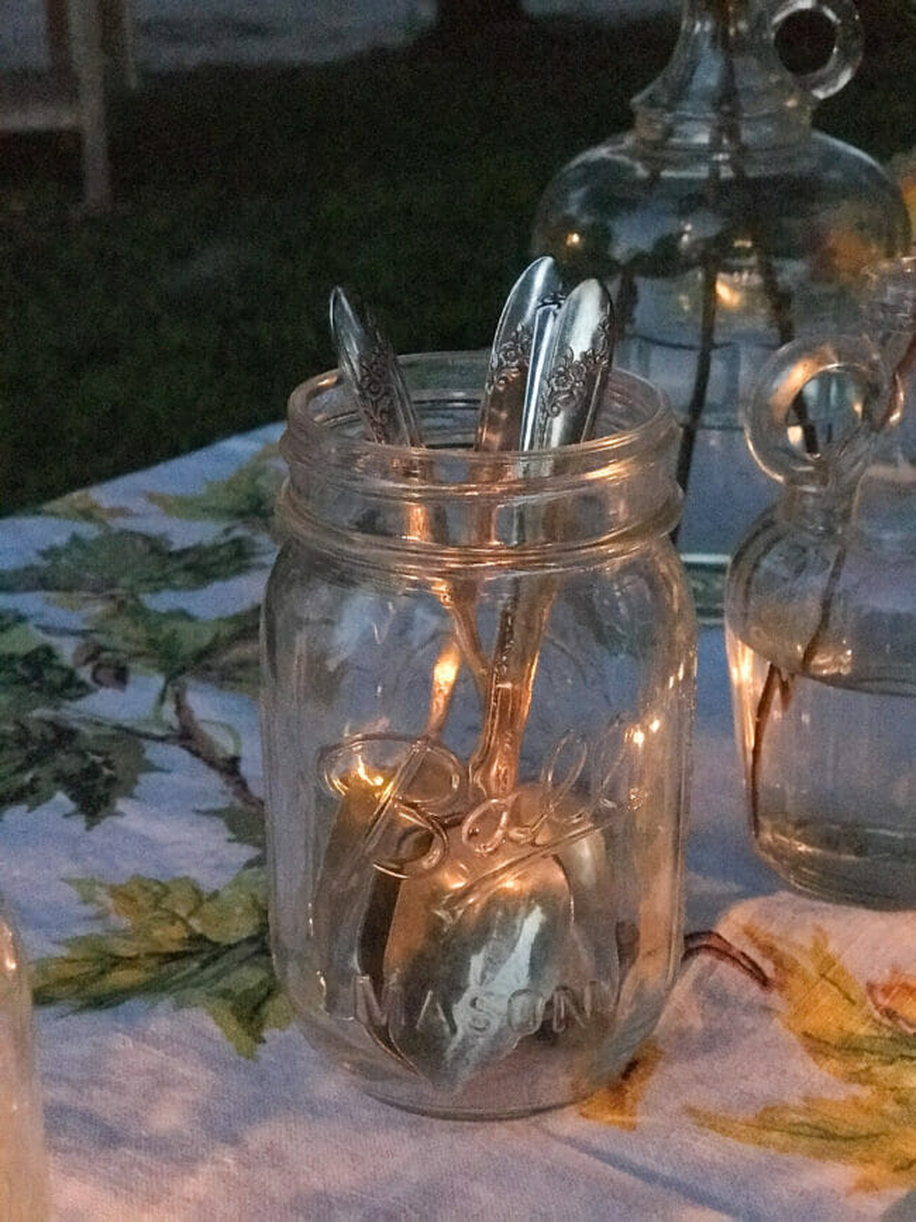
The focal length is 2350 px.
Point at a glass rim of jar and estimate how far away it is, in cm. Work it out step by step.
Location: (467, 463)
Opposite edges: (283, 434), (672, 443)
Size in the image = sqrt((672 - 283)^2 + (443 - 434)^2) = 389 px
True size ≈ 6.9 cm
Depth = focal length * true size / size in the image = 2350 * 6.9 / 389 = 41.7 cm
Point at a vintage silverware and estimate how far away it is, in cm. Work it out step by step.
Location: (508, 833)
Opposite edges: (457, 1087), (581, 286)
Size in the image = sqrt((581 - 457)^2 + (1087 - 286)^2) = 811 px
True size ≈ 14.6 cm
Depth = focal length * true size / size in the image = 2350 * 14.6 / 811 = 42.3 cm
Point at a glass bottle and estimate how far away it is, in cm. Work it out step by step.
Location: (477, 744)
Opposite edges: (471, 355), (477, 1116)
Size in the image = sqrt((477 - 471)^2 + (1116 - 355)^2) = 761 px
True size ≈ 14.1 cm
Depth = focal length * true size / size in the image = 2350 * 14.1 / 761 = 43.5 cm
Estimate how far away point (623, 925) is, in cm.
44.2
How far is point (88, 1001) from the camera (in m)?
0.455
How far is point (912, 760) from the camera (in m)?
0.503
